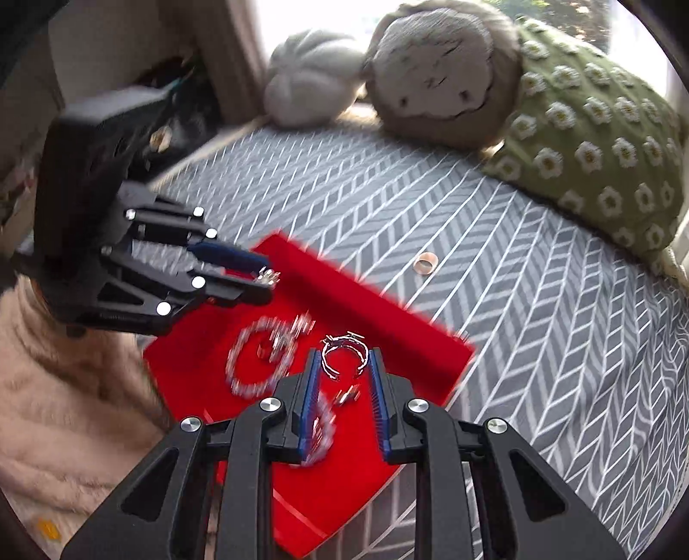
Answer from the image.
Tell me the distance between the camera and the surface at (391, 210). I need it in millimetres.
It's roughly 331 mm from the lens.

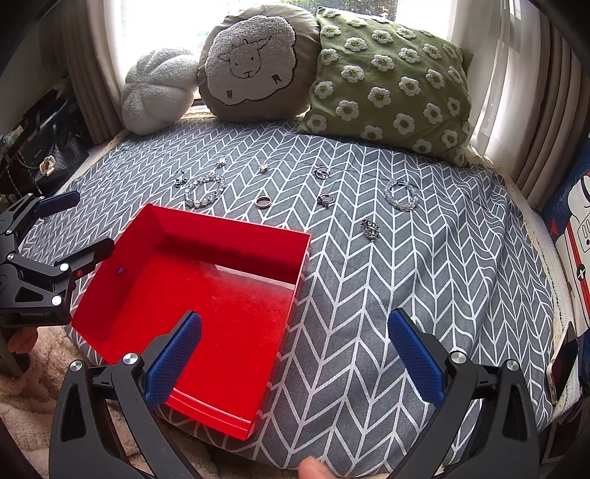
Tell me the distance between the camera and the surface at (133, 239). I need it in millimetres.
It's roughly 217 mm from the lens.

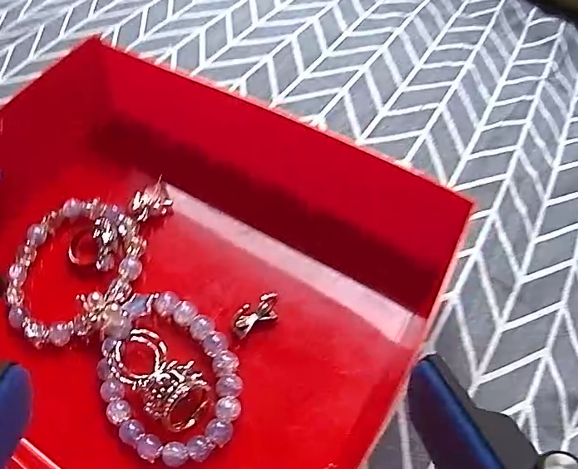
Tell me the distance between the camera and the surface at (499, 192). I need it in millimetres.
It's roughly 270 mm from the lens.

